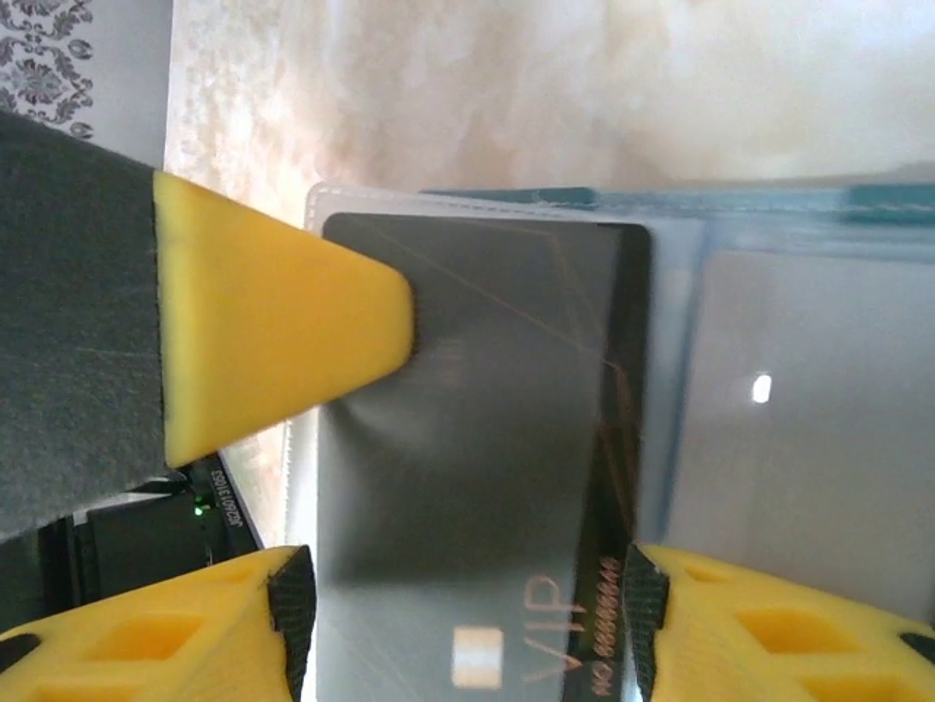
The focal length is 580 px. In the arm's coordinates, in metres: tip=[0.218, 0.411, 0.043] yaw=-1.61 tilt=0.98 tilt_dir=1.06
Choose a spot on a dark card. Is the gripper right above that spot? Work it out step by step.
Dark card: at (482, 424)
Spot straight below the gripper: (499, 565)
Error right in the picture: about -0.002 m
Error up in the picture: about 0.024 m
Picture right, in the arm's axes = (cos(yaw), sin(yaw)) = (cos(-1.61), sin(-1.61)) = (-0.039, -0.999)
Picture up, in the arm's axes = (-sin(yaw), cos(yaw)) = (0.999, -0.039)
Move = error right * picture right + error up * picture up = -0.002 * (-0.039, -0.999) + 0.024 * (0.999, -0.039) = (0.024, 0.001) m
Goal = tip + move = (0.218, 0.411) + (0.024, 0.001) = (0.242, 0.412) m
Length of the move = sqrt(0.024^2 + 0.001^2) = 0.024 m
Lined up (within 0.02 m)? 0.024 >= 0.02, so no
